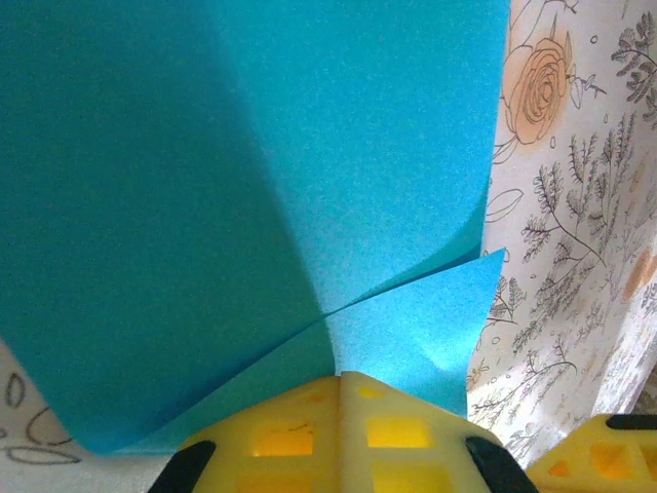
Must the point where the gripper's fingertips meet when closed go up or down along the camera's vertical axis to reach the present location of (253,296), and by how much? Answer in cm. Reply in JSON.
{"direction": "up", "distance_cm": 2.6}

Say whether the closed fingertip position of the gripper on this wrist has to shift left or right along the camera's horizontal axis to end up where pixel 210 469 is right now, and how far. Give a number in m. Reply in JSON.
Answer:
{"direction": "left", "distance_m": 0.019}

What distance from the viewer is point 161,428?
6.7cm

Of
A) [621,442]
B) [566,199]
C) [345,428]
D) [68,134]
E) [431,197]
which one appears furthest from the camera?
[566,199]

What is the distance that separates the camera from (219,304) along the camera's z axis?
0.066 meters

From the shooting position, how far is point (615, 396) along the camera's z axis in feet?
1.310

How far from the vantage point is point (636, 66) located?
141mm

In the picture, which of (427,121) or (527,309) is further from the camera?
(527,309)

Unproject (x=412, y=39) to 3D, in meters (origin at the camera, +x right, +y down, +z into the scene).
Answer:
(0.014, -0.037, 0.071)

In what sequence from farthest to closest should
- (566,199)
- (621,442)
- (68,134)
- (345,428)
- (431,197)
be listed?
1. (566,199)
2. (621,442)
3. (431,197)
4. (345,428)
5. (68,134)

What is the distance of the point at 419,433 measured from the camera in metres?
0.070

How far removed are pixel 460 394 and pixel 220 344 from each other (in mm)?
97

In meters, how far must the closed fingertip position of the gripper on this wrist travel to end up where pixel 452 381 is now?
0.053

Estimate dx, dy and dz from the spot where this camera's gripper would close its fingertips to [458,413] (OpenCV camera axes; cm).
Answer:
(4.2, 2.4, 4.5)

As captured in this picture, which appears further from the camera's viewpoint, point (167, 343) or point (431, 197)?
point (431, 197)

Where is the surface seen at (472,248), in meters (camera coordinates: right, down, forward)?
(0.038, 0.000, 0.109)

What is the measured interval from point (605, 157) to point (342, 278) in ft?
0.429

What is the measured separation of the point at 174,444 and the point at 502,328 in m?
0.117

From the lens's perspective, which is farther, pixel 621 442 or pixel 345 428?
pixel 621 442

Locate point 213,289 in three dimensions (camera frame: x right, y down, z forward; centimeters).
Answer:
(-1.9, 0.7, 6.5)

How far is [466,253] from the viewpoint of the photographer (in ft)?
0.354

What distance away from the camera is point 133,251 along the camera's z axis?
55mm

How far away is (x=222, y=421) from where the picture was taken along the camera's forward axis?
0.230 feet

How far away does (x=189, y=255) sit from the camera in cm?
6.0

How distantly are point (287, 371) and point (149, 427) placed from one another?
0.088 feet

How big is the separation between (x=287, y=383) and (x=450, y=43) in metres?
0.075

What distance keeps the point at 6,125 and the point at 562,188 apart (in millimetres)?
147
